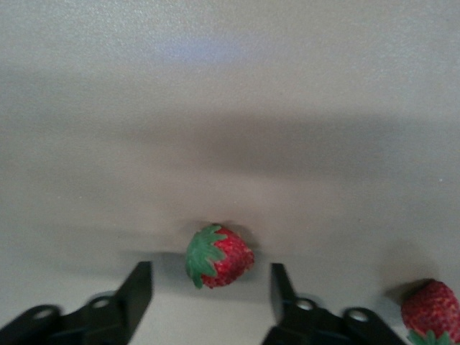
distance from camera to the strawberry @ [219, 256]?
About 0.135 metres.
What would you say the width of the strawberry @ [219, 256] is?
About 0.032 metres.
